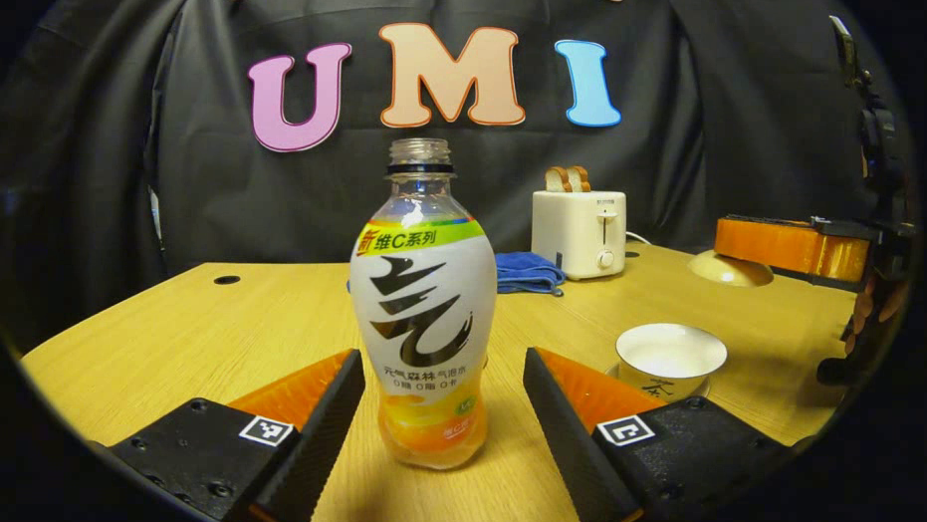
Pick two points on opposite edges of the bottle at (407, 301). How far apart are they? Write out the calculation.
Actual span ≈ 5.8 cm
Edge pixels: (352, 298), (493, 308)
Apparent span = sqrt((493 - 352)^2 + (308 - 298)^2) = 141 px
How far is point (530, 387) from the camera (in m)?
0.12
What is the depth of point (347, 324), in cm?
36.7
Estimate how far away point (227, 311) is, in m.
0.37
